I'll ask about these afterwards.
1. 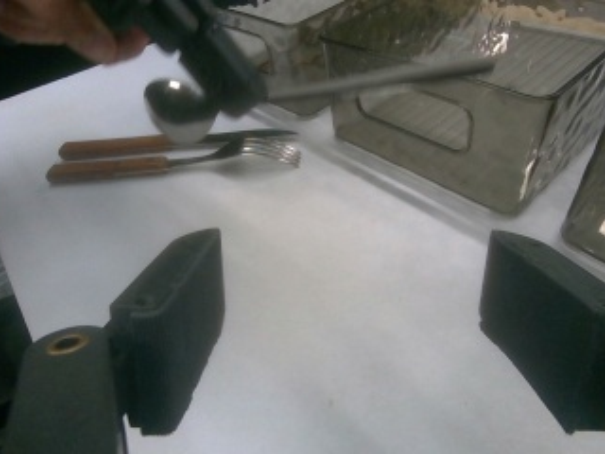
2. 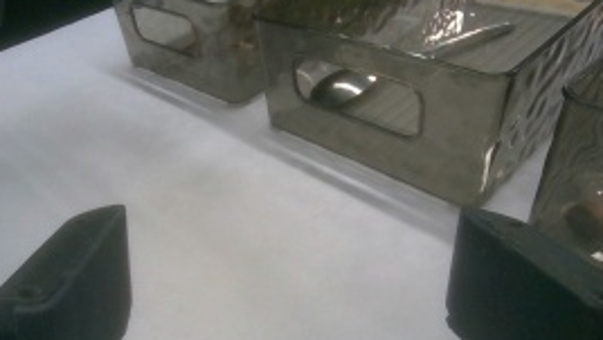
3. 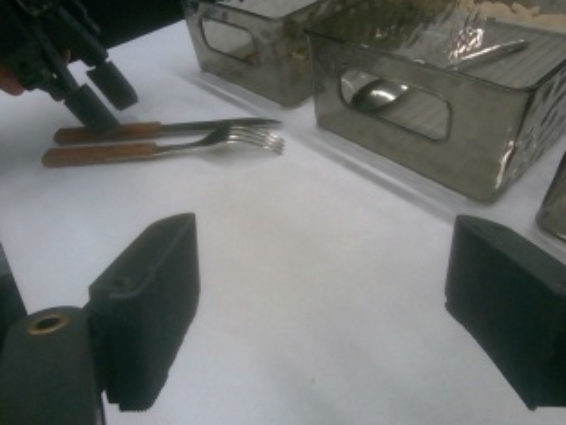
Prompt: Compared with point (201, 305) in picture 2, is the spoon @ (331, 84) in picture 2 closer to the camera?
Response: nope

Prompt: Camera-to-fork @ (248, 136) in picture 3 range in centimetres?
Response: 30.2 centimeters

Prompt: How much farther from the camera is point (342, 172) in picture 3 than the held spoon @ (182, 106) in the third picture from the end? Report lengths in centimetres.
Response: 5.8 centimeters

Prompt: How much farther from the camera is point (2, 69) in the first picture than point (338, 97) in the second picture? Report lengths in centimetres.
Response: 62.7 centimeters

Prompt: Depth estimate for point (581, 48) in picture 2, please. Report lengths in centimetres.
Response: 27.4 centimeters

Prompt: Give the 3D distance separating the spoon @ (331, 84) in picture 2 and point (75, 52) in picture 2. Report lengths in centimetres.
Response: 27.2 centimeters

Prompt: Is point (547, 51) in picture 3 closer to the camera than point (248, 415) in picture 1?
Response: nope

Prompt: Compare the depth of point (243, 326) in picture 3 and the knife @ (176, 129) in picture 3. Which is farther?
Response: the knife @ (176, 129) in picture 3

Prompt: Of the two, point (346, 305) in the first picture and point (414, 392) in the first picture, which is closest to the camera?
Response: point (414, 392) in the first picture

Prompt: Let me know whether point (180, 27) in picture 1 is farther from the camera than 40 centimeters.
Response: nope

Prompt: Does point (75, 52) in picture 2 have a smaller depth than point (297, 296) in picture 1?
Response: nope

